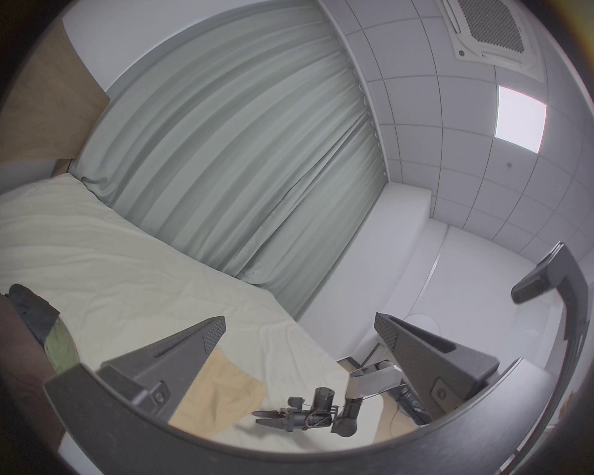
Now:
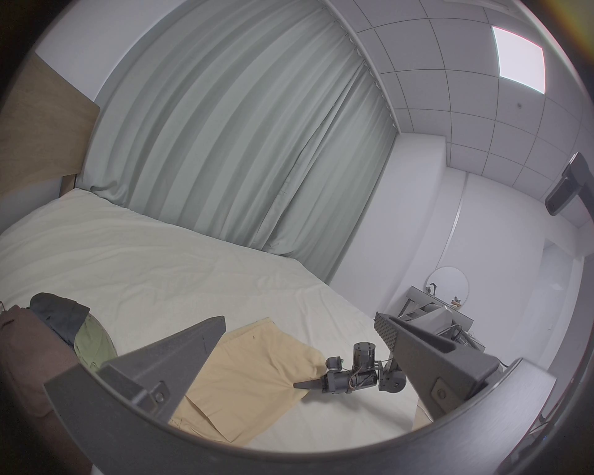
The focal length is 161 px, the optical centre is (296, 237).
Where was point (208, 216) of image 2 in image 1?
[188, 235]
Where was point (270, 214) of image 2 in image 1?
[250, 243]
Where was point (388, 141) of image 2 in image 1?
[377, 188]
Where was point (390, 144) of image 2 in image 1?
[378, 191]
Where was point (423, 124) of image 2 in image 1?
[412, 176]
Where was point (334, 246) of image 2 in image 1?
[310, 282]
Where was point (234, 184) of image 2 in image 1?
[220, 208]
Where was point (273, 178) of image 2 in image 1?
[259, 209]
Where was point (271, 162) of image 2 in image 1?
[260, 194]
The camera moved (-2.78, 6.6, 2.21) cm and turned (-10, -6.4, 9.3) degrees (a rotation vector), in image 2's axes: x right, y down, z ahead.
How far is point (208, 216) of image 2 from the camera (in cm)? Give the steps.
Same point in image 1: (188, 235)
Lens distortion: too large to triangulate
Depth ≈ 108.1 cm
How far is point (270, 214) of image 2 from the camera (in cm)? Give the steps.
Same point in image 1: (250, 243)
Lens distortion: small
Corrected for the turn = (250, 243) rotated by (10, 6.4, -9.3) degrees = (268, 221)
Shift in y = 221 - 214 = 7 px, too small to triangulate
Depth ≈ 136.8 cm
